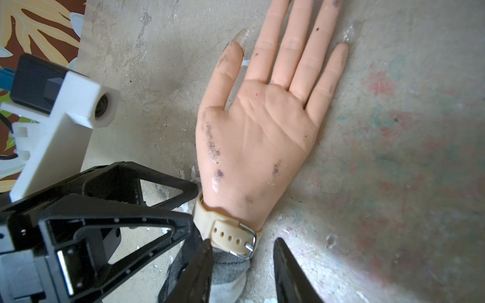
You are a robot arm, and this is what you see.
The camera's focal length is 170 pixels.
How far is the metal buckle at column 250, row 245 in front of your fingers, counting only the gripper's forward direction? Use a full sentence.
In the pointing direction, the distance still to close between the jaws and the metal buckle at column 250, row 245 is 0.013 m.

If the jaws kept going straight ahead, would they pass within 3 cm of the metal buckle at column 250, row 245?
Yes

